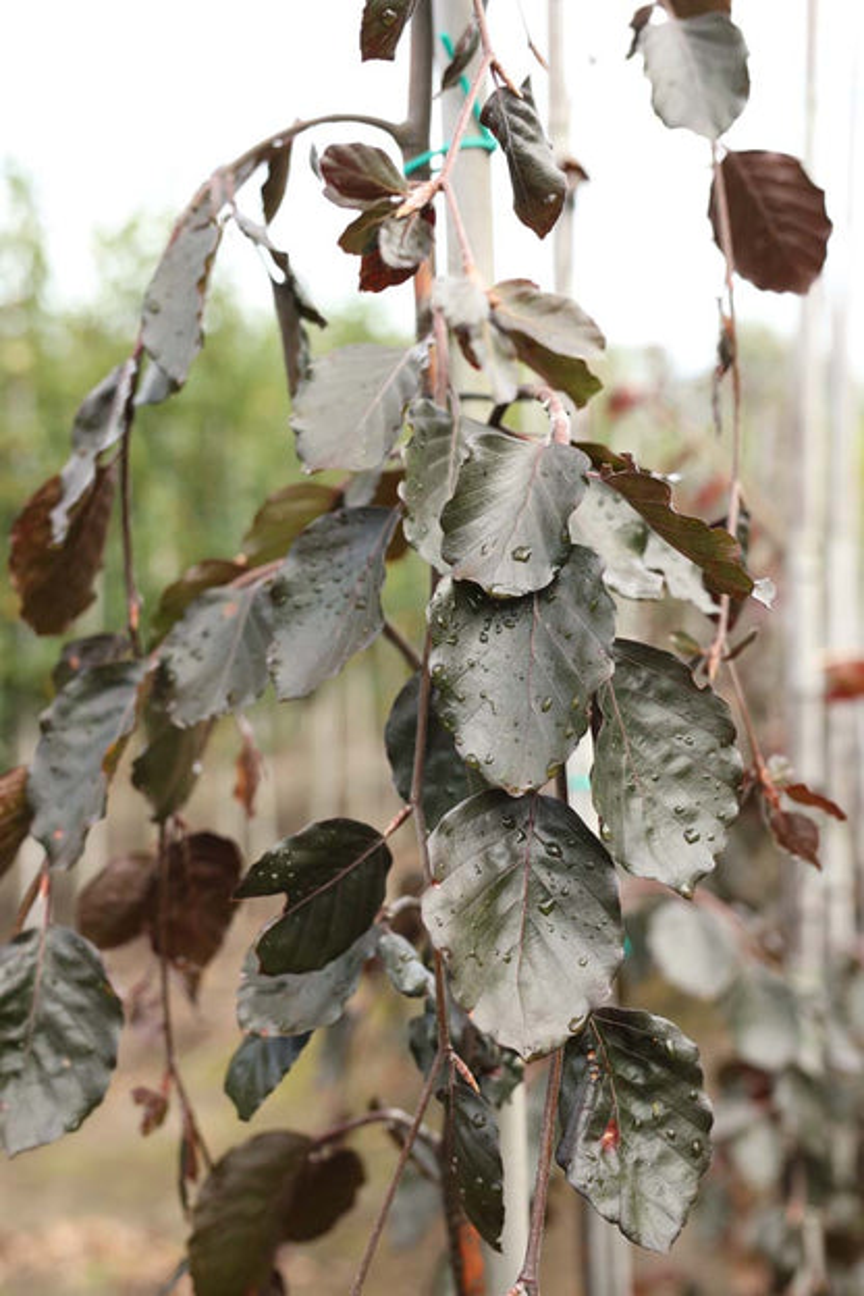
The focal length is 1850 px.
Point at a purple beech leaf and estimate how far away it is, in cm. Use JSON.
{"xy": [524, 916], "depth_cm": 49.2}
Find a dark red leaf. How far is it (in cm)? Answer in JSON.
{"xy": [65, 561], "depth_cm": 67.0}
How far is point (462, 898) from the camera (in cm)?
49.1
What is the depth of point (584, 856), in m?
0.501
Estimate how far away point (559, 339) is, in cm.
55.6
